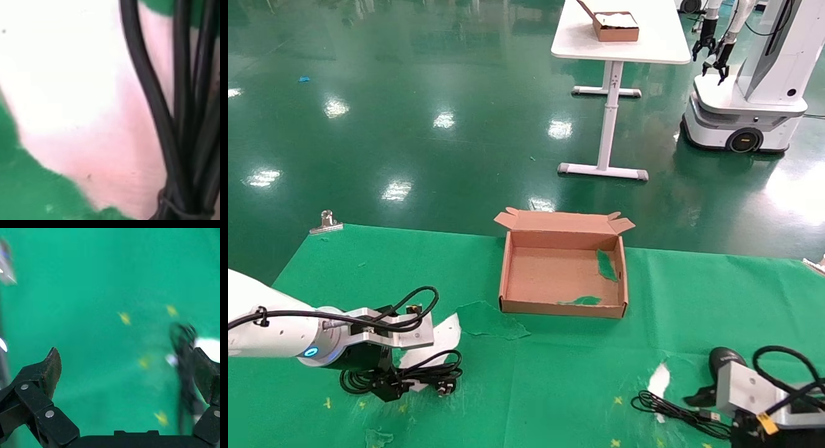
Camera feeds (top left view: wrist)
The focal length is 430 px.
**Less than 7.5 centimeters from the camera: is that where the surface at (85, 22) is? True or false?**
False

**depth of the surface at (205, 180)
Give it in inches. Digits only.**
6.0

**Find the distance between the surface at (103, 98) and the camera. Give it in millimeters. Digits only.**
178

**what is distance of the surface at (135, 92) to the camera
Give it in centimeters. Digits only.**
17.5

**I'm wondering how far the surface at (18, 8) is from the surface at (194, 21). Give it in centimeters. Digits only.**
7.1

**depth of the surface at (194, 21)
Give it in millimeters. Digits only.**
165

